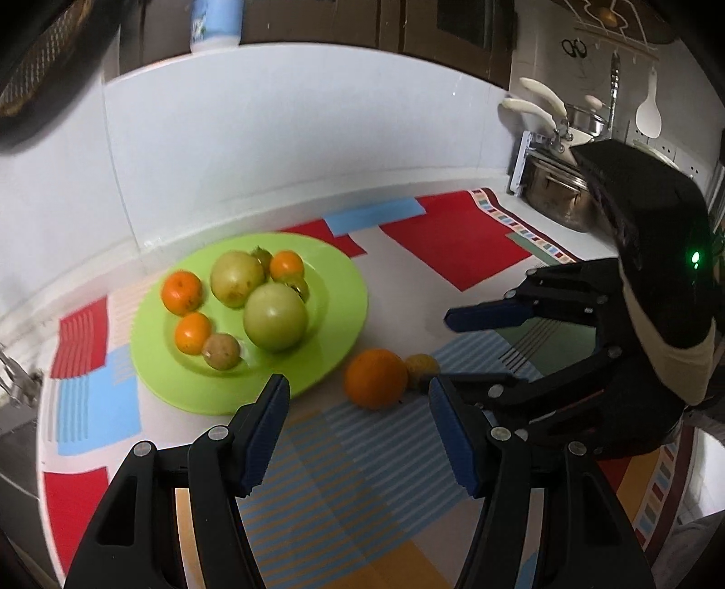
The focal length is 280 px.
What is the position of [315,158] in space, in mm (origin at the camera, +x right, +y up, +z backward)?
(-58, 173, -318)

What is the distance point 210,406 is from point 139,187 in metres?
0.243

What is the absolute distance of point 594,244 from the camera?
43.5 cm

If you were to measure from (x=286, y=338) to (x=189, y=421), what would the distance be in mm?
96

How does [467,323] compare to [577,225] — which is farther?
[577,225]

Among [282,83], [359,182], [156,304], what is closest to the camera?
[156,304]

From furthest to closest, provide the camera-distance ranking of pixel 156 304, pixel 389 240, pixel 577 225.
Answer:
pixel 577 225, pixel 389 240, pixel 156 304

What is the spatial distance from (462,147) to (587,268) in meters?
0.399

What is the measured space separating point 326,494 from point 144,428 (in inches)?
5.58

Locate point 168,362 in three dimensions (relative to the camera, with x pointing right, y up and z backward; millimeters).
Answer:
(-150, -51, -172)

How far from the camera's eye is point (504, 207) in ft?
1.591

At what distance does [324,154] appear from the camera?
32.1 cm

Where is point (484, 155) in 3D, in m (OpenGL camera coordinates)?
(0.251, 0.289, -0.484)

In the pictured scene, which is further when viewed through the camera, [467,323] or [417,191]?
[417,191]

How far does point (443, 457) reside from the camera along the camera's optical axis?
14.8cm

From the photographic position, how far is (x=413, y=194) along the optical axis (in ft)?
1.372

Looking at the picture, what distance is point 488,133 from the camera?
451 mm

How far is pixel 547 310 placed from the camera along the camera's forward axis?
0.140 m

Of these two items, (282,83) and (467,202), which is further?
(467,202)

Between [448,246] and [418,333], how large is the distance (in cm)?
15.8

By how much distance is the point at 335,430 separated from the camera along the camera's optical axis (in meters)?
0.161

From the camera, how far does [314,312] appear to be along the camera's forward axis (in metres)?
0.234

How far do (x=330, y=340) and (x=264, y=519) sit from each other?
0.436ft
